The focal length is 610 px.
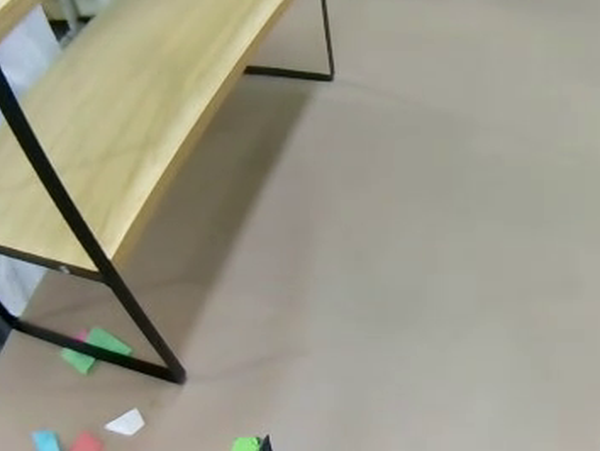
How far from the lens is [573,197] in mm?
559

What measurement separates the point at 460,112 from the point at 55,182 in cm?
46.8

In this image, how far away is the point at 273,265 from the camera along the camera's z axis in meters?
0.564

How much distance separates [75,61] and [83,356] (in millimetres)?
270

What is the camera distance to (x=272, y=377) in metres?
0.493

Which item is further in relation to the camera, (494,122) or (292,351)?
(494,122)

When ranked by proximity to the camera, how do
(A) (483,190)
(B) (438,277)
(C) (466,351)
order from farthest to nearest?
(A) (483,190)
(B) (438,277)
(C) (466,351)

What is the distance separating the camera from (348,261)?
553 millimetres

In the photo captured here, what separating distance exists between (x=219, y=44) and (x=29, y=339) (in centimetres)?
32.9

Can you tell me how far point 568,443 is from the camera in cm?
41.4

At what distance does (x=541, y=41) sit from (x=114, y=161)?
0.557 metres

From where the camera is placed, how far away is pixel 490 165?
600mm

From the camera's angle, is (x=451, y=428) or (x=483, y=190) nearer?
(x=451, y=428)

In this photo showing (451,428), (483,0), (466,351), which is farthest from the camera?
(483,0)

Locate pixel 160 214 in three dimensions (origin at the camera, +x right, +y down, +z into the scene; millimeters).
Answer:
(-145, -12, 628)

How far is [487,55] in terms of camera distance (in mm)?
716

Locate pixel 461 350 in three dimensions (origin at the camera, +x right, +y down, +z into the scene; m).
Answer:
(0.130, 0.101, 0.480)

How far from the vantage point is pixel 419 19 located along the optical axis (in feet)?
2.567

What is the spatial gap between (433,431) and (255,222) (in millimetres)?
265

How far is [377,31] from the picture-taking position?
776mm

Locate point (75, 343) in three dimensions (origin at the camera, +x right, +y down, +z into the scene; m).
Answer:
(-0.210, 0.105, 0.538)

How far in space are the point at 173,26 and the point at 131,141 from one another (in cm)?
15.6

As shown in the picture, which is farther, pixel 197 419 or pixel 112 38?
pixel 112 38
